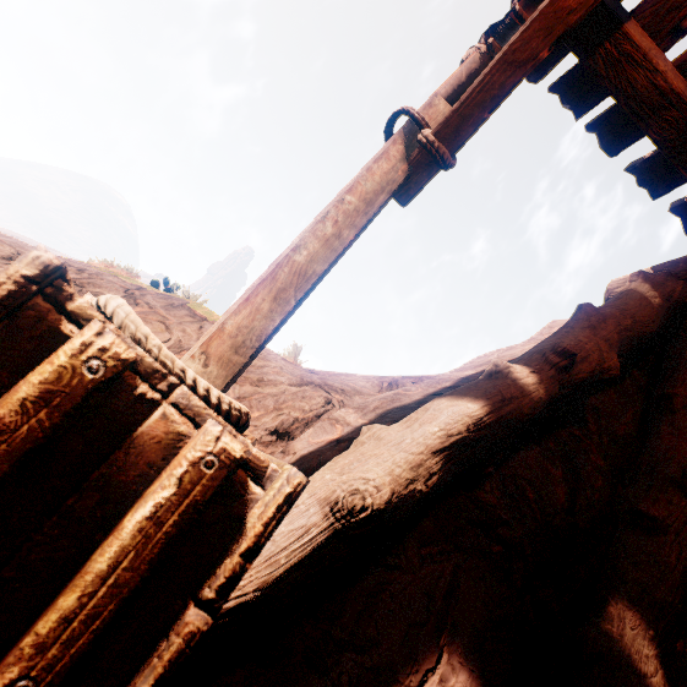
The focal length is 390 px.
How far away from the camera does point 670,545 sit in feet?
7.12

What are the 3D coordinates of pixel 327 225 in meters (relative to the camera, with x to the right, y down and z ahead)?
(-0.09, -0.64, 2.10)

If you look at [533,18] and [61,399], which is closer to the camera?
[61,399]

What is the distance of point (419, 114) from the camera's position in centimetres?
234

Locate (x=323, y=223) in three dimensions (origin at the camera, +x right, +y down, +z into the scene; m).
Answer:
(-0.11, -0.65, 2.10)

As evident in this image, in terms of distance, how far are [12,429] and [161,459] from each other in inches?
9.3

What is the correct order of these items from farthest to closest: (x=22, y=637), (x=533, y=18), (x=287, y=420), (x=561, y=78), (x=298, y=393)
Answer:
(x=298, y=393), (x=287, y=420), (x=561, y=78), (x=533, y=18), (x=22, y=637)

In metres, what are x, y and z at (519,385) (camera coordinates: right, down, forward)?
(0.94, 0.22, 2.14)

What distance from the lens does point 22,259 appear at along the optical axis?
24.0 inches

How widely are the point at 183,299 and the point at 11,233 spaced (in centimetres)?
8599

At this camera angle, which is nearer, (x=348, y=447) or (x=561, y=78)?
(x=348, y=447)

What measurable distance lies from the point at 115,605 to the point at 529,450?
92.8 inches

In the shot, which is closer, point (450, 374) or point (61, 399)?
point (61, 399)

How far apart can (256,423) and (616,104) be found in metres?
3.83

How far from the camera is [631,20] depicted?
2.45 m

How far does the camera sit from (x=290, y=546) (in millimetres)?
1509

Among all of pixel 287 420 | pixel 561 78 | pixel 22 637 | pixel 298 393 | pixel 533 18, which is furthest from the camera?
pixel 298 393

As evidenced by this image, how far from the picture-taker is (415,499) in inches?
68.7

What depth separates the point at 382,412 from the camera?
8.27ft

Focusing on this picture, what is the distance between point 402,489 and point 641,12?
3174mm

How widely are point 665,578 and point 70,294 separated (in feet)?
9.29

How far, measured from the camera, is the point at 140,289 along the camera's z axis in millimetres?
4636

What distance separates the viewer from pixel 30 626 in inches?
23.6
